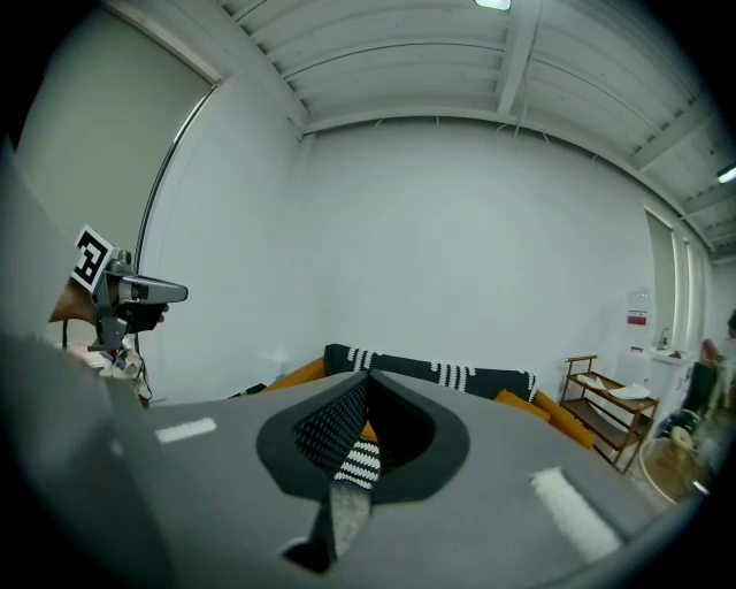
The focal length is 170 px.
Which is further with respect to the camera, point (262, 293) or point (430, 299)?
point (262, 293)

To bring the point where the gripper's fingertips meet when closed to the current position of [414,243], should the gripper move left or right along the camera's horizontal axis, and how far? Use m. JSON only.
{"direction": "right", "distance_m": 0.330}

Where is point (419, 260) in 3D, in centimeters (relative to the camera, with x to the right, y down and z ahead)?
(35.0, -20.1, 118.9)

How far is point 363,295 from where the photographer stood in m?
1.285

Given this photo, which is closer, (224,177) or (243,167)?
(224,177)

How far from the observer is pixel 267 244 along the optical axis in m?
1.356

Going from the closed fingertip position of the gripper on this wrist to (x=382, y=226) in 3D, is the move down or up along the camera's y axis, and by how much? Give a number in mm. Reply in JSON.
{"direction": "up", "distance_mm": 532}

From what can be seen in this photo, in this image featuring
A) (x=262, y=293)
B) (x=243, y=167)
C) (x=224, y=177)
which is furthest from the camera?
(x=262, y=293)

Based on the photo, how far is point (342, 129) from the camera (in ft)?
4.721

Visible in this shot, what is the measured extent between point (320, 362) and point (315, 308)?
1.422 feet

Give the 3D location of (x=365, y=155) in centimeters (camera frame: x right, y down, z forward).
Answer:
(-3.9, -120.6, 135.0)

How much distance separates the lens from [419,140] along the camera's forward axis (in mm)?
1225

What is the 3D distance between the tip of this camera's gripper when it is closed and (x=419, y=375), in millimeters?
1145

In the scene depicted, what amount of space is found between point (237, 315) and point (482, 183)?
2.123 meters

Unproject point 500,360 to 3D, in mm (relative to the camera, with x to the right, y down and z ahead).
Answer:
(910, 497, 988)

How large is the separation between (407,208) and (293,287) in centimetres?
114.5

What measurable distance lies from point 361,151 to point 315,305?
145.8 centimetres

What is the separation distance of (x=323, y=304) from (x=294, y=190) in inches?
44.75

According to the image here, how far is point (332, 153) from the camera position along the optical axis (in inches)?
56.89

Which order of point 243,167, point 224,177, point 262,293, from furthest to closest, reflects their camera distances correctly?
point 262,293 > point 243,167 > point 224,177

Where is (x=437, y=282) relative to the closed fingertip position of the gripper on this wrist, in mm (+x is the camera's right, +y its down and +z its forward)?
(475, -99, 1041)

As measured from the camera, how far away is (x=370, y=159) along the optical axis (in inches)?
52.51

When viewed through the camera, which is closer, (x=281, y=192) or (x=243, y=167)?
(x=243, y=167)

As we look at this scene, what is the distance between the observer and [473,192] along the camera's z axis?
3.599 ft

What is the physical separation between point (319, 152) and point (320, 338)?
72.02 inches

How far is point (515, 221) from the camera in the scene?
1002 millimetres

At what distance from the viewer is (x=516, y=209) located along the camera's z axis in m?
0.999
